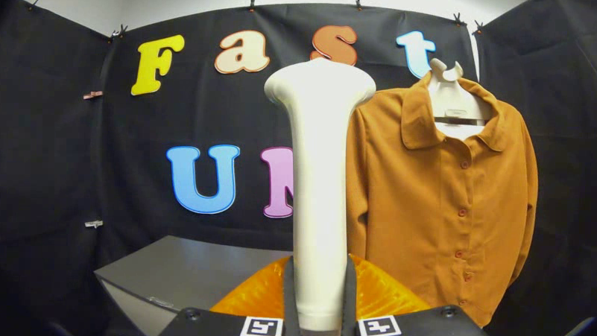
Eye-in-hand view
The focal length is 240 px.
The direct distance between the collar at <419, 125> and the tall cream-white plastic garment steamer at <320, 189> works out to 32.4 cm.
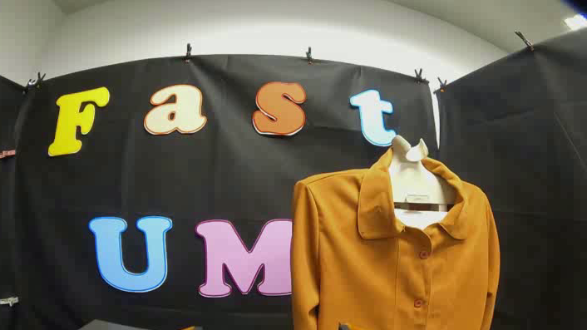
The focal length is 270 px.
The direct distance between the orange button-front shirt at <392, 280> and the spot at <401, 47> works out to 141.0 cm.
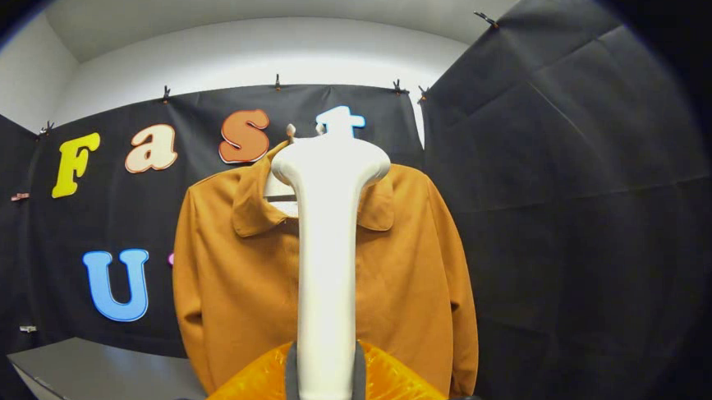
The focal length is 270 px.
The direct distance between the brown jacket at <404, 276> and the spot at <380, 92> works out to 113.1 cm.
